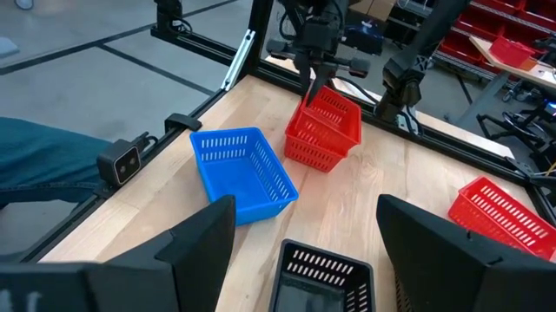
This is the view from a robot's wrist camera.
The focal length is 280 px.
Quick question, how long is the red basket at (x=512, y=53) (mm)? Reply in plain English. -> About 245 mm.
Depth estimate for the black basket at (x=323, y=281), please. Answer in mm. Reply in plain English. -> It's roughly 348 mm from the lens.
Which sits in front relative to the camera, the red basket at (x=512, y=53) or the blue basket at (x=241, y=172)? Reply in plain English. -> Looks like the blue basket.
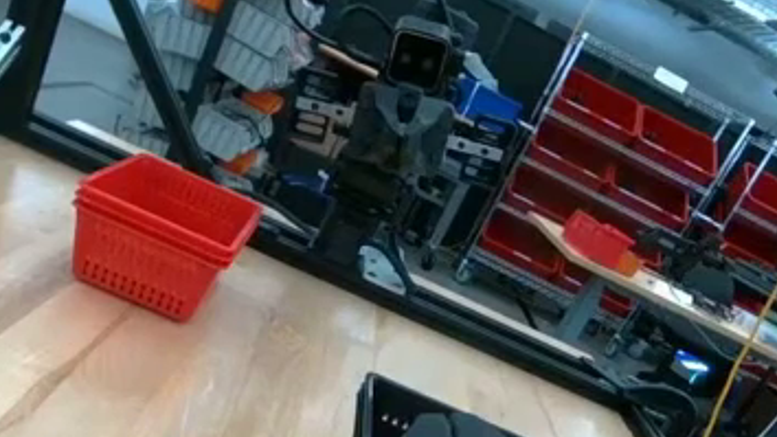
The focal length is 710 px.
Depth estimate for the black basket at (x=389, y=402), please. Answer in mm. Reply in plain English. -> It's roughly 416 mm from the lens.
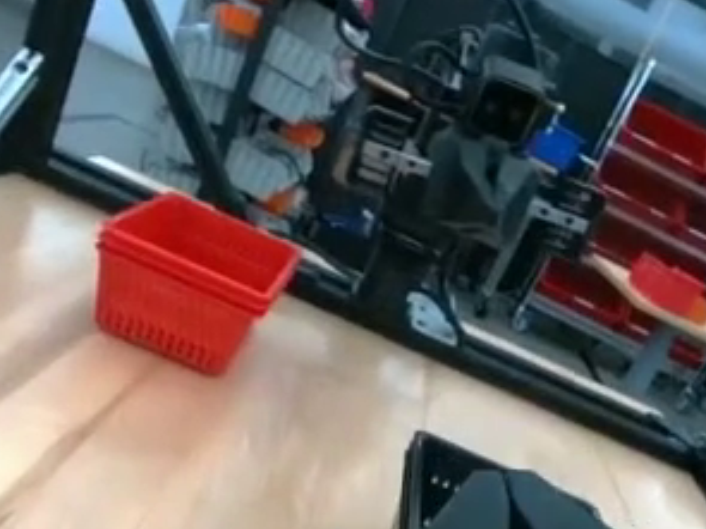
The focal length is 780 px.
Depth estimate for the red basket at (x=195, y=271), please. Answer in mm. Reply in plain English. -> It's roughly 472 mm from the lens.
